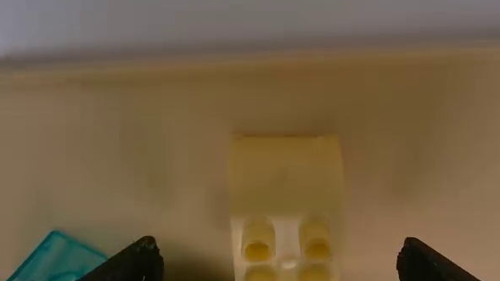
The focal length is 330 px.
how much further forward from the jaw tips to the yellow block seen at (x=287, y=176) 0.4 in
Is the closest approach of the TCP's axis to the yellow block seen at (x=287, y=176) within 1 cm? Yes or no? no
